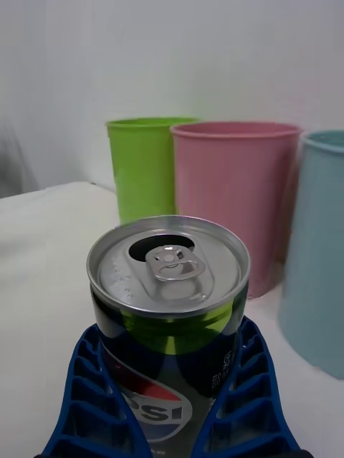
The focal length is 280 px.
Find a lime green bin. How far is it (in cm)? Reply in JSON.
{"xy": [142, 158], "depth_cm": 43.0}
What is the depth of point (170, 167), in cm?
43.8
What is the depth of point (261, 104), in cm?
42.4
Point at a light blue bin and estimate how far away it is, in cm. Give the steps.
Position in the image: (312, 304)
Edge pixels: (311, 134), (311, 363)
Apparent size = 363 − 134 = 229 px
True size ≈ 24.0 cm
Depth = focal length × true size / apparent size = 280 × 24.0 / 229 = 29.3 cm
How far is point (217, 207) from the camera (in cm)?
33.0
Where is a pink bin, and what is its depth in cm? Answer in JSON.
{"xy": [245, 180], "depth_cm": 30.8}
